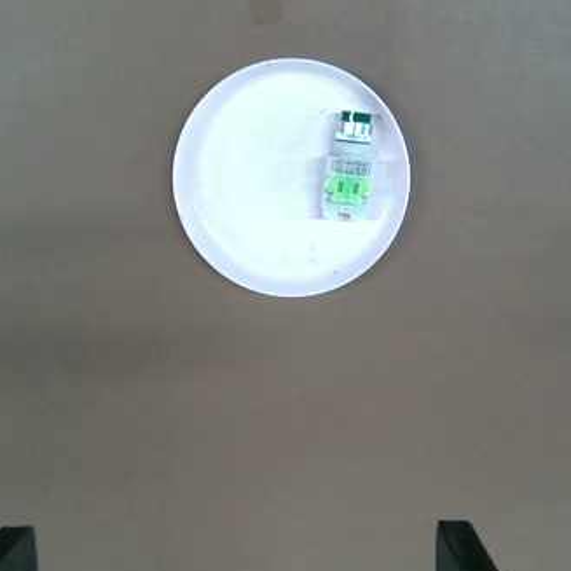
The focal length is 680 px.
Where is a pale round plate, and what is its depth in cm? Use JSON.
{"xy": [255, 137], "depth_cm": 53.4}
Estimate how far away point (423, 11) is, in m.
0.511
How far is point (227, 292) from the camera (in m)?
0.567
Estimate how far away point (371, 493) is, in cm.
61.2
